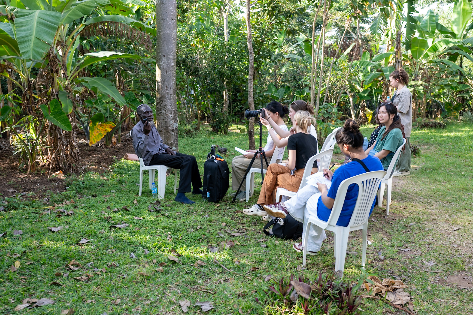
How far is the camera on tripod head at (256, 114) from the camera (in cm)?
519.9
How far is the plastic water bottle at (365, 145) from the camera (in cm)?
558.2
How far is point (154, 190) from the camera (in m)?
5.39
